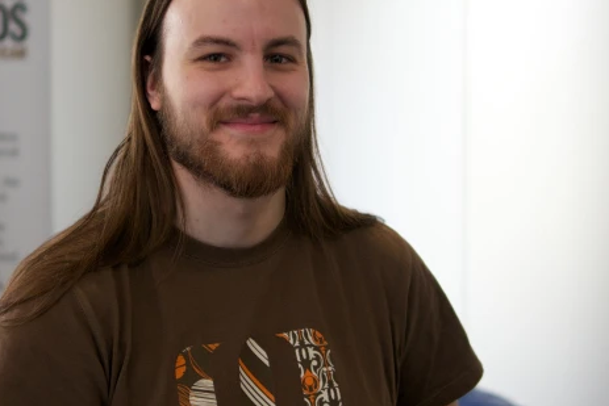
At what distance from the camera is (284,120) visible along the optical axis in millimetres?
1460

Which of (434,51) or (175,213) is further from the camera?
(434,51)

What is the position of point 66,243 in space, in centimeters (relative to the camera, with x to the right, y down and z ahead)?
(-30, 5, 144)

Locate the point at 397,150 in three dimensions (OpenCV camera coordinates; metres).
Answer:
(0.29, -0.16, 3.60)

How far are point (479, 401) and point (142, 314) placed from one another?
153cm

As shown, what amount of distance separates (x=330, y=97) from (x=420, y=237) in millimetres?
695

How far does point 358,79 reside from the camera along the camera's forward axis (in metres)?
3.78

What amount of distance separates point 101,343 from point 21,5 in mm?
3375

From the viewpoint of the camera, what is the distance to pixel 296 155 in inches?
61.8

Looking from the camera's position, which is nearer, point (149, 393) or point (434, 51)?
point (149, 393)

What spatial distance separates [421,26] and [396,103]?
0.84 ft

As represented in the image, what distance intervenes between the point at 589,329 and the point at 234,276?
5.19 ft

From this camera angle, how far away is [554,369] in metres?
2.95

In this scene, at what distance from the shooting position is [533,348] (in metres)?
3.02

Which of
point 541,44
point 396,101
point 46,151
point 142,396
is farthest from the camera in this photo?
point 46,151

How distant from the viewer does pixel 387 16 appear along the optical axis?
3.63 meters

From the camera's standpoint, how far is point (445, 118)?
335 centimetres

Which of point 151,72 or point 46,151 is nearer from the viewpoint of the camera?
point 151,72

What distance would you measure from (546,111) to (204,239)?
168cm

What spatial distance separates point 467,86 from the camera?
3258mm

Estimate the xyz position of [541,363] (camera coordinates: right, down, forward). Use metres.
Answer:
(0.61, 0.42, 3.00)

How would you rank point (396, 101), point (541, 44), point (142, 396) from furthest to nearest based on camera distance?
1. point (396, 101)
2. point (541, 44)
3. point (142, 396)

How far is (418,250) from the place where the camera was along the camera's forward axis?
3474 millimetres
